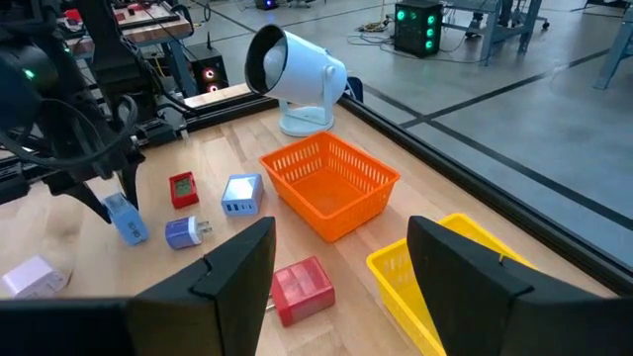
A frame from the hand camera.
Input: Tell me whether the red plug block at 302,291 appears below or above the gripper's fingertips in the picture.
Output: Below.
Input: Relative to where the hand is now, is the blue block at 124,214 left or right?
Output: Left.
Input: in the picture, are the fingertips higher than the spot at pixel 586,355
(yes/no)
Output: Yes.
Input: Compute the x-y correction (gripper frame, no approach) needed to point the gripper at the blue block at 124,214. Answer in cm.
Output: 23.3 cm left, then 11.6 cm down.
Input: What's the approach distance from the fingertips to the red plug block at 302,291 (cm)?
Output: 14.5 cm.
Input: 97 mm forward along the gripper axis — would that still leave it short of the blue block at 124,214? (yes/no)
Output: Yes.
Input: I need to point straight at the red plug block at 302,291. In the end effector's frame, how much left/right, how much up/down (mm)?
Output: 23 mm left, then 149 mm down.
